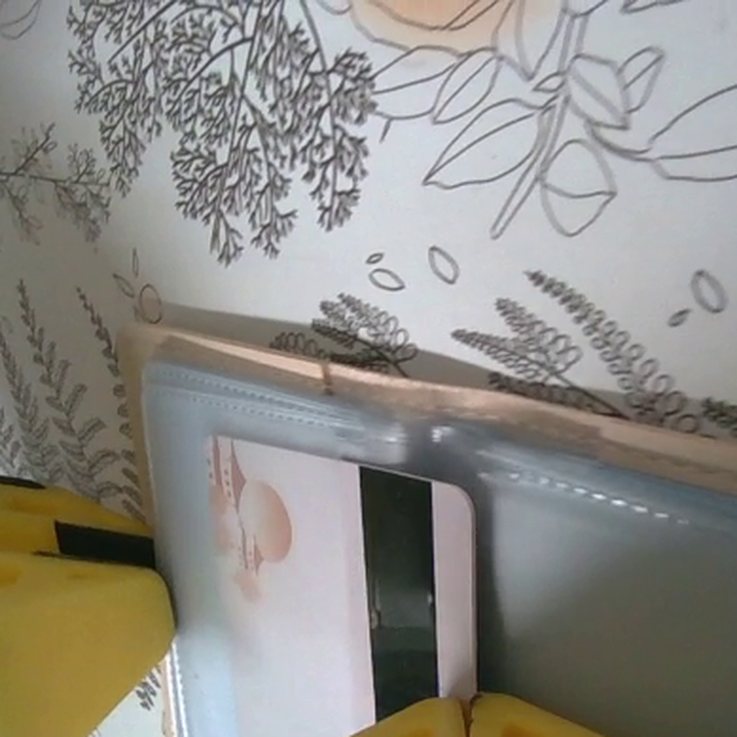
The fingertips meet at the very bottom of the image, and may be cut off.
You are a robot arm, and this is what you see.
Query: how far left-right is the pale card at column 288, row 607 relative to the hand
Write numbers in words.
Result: left: three centimetres
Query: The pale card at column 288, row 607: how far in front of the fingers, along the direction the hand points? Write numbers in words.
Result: three centimetres
